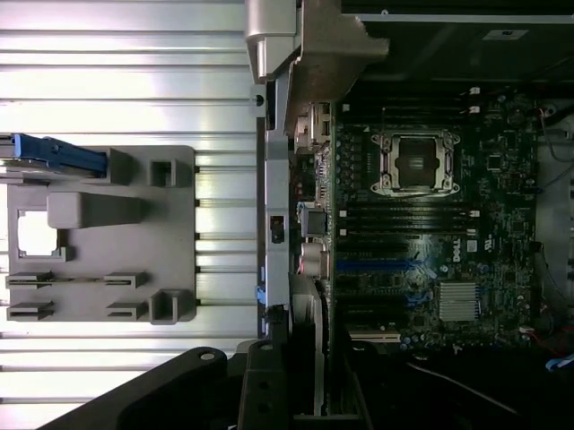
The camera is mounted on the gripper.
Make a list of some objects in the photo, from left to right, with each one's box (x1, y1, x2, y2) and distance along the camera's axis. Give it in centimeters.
blue plastic part: [12, 134, 108, 177]; 28.7 cm
blue plastic part: [257, 288, 266, 305]; 28.4 cm
green computer motherboard: [317, 95, 540, 350]; 39.9 cm
blue plastic part: [335, 260, 423, 271]; 40.0 cm
blue plastic part: [405, 291, 431, 308]; 40.3 cm
silver heatsink: [439, 281, 478, 322]; 39.9 cm

